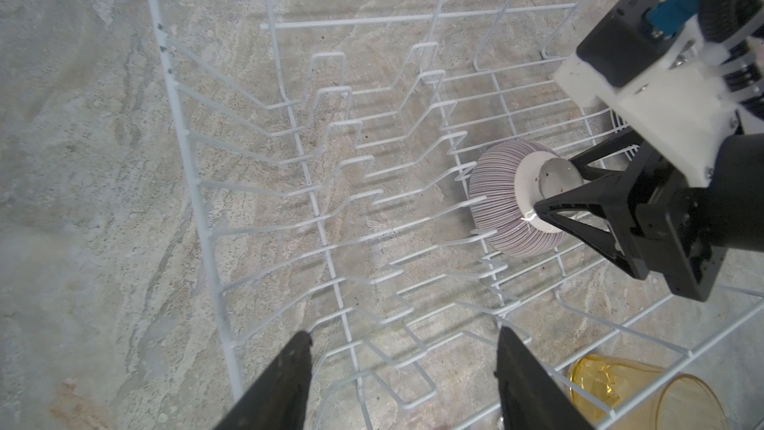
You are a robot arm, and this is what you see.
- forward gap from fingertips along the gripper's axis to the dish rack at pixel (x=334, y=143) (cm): 21.0
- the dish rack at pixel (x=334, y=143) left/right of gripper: left
